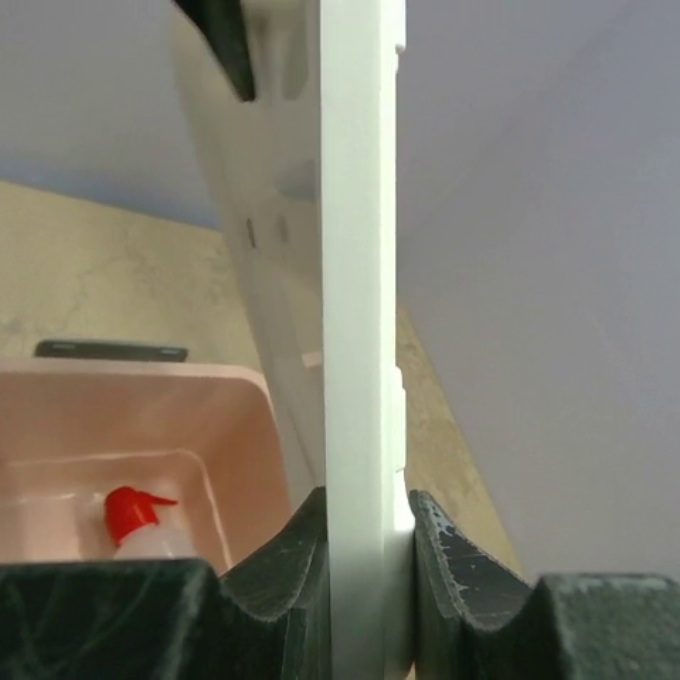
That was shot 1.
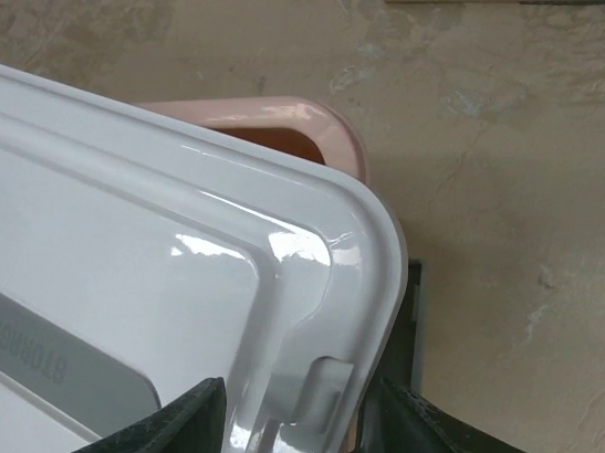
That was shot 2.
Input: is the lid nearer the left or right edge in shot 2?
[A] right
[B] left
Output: B
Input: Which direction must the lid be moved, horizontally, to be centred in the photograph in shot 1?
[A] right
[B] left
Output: A
